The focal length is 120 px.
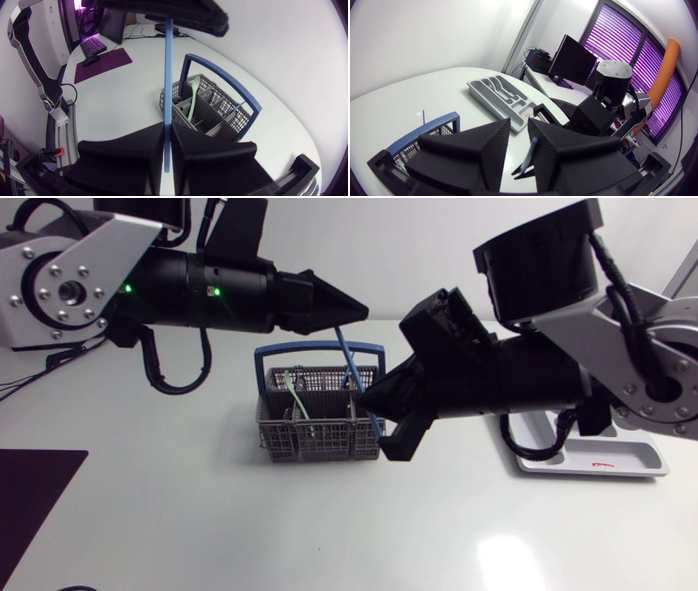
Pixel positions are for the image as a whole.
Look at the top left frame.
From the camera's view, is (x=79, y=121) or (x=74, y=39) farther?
(x=74, y=39)

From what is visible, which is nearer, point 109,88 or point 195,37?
point 109,88

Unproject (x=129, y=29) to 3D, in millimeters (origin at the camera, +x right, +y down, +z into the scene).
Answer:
(-412, -649, 1133)

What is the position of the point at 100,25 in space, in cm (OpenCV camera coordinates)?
(-75.1, -72.0, 106.0)

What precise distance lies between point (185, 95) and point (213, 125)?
122 millimetres

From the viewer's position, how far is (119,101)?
17.36 inches

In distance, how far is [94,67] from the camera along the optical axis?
0.615m

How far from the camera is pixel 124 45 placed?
819 mm

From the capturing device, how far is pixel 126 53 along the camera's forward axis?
71.7cm

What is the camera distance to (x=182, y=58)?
26.95 inches

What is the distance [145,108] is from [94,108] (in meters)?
0.202

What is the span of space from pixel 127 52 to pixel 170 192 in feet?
2.509

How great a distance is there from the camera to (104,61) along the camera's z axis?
0.658m

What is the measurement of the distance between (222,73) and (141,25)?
1347mm

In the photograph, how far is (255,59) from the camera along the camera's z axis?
1.838 feet

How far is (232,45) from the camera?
2.176 ft
